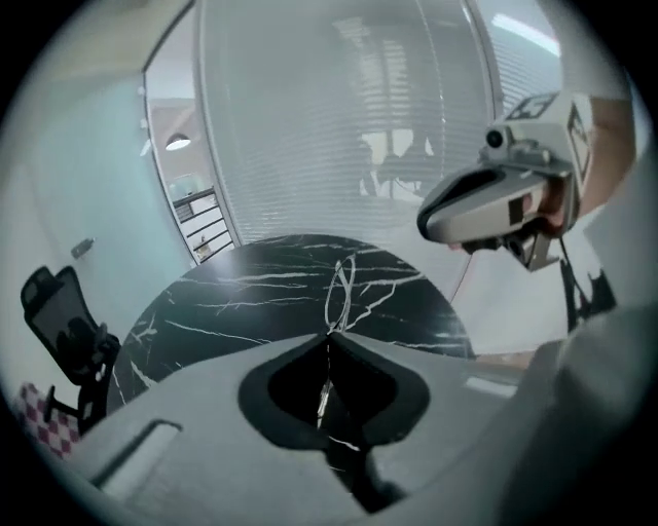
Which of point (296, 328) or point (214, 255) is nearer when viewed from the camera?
point (296, 328)

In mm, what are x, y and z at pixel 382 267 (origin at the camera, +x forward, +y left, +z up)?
(379, -140, -23)

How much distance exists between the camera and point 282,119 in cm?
42.3

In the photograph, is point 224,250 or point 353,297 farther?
point 224,250

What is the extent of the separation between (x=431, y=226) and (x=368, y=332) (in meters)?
0.204

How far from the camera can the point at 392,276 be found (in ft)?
1.139

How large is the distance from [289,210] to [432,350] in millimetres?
634

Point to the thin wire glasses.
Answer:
[337, 298]

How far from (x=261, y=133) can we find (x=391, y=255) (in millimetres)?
638

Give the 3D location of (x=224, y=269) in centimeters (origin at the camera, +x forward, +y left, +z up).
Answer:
(43.9, 32.7, -3.5)

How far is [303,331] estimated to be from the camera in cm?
25.2

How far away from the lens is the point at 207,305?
31.0 centimetres

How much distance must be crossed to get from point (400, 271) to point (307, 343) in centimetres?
32.7

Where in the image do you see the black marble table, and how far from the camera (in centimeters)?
[226,302], 31.7 centimeters

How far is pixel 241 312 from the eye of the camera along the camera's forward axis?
291 mm

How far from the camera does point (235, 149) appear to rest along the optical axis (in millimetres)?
526

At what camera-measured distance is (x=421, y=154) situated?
37.3 cm

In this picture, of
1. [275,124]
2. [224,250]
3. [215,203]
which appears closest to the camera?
[275,124]

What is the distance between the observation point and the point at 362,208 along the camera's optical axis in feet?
1.718
